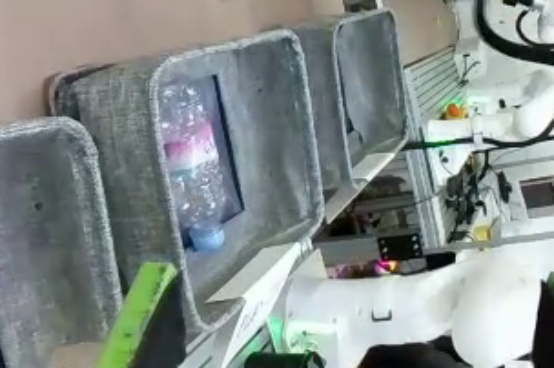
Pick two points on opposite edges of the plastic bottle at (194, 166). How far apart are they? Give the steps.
Actual span ~ 17.2 cm
Edge pixels: (179, 83), (210, 249)
Apparent span = sqrt((210 - 179)**2 + (249 - 83)**2) = 169 px
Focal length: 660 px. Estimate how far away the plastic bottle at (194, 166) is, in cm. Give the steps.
Depth = focal length * actual span / apparent span = 660 * 17.2 / 169 = 67.2 cm
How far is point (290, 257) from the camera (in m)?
0.66
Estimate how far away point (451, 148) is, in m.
2.13
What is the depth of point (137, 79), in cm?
45.3
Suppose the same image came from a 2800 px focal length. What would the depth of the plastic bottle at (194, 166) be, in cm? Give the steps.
Depth = focal length * actual span / apparent span = 2800 * 17.2 / 169 = 285.0 cm
